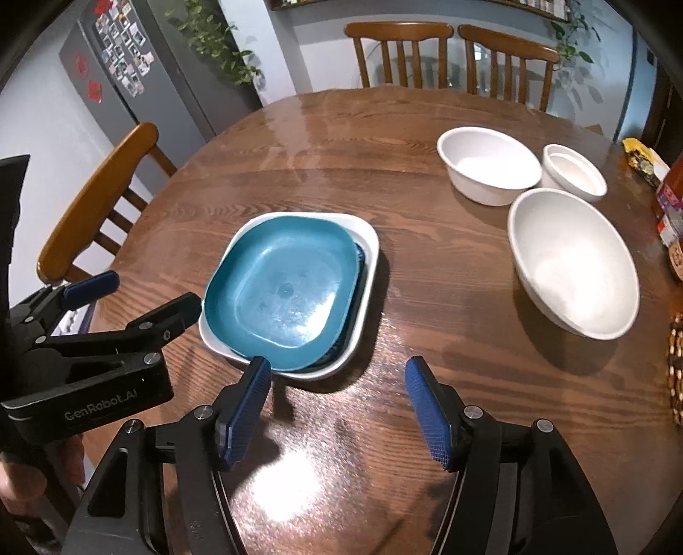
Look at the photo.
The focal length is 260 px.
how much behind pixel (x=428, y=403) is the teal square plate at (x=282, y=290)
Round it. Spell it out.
Fourteen centimetres.
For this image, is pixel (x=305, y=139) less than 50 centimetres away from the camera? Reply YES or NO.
YES.
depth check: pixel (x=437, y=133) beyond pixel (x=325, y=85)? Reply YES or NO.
NO.
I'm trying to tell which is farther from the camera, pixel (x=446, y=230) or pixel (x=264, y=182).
Pixel (x=264, y=182).
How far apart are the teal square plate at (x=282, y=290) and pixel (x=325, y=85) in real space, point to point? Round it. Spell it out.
One hundred forty-three centimetres.
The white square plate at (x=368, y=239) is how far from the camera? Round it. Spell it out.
Twenty-two centimetres.
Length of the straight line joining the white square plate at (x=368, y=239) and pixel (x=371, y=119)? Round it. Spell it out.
Twenty-nine centimetres.
